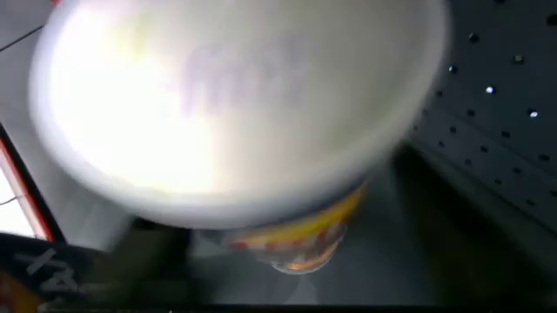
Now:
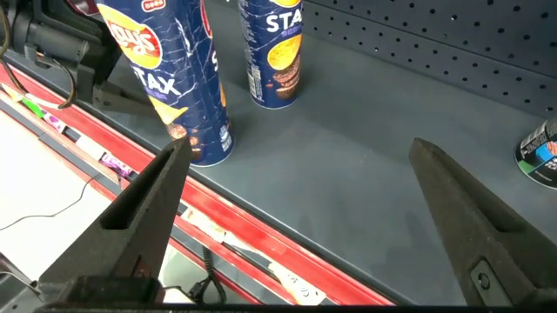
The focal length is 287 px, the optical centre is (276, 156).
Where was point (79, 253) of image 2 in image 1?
on the gripper
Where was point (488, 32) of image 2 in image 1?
out of view
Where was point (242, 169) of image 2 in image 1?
out of view
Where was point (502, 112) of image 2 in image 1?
out of view
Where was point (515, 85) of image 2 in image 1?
out of view
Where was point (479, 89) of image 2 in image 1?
out of view
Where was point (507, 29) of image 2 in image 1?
out of view
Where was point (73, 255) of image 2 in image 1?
on the gripper
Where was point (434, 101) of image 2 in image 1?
out of view
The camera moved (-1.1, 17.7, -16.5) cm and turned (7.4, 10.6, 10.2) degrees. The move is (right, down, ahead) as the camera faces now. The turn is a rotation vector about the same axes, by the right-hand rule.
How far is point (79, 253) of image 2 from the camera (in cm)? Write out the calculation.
Same point in image 1: it moves with the camera, so can't triangulate
Estimated depth ≈ 6.8 cm
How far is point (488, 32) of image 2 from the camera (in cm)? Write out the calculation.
Same point in image 1: out of view, so can't triangulate
Estimated depth ≈ 32.7 cm
